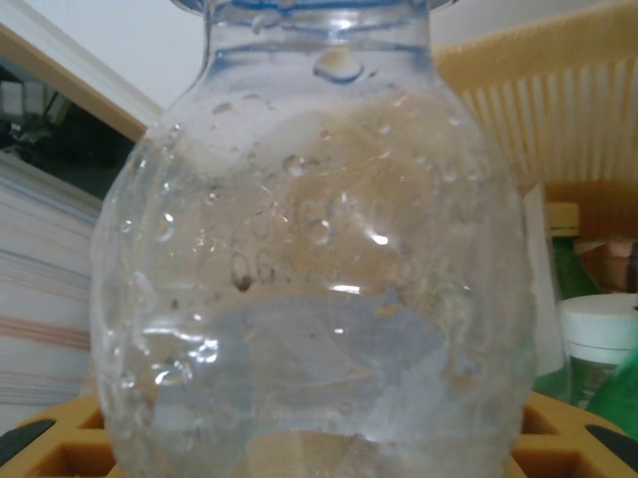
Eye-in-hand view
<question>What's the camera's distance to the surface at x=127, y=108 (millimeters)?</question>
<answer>584 millimeters</answer>
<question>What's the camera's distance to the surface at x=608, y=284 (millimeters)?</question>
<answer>212 millimeters</answer>
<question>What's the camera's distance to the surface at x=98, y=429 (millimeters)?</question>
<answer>62 millimeters</answer>
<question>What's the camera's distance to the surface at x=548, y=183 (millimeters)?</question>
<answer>211 millimeters</answer>
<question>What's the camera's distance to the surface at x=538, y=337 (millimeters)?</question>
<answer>148 millimeters</answer>
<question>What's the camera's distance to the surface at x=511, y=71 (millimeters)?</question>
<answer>157 millimeters</answer>
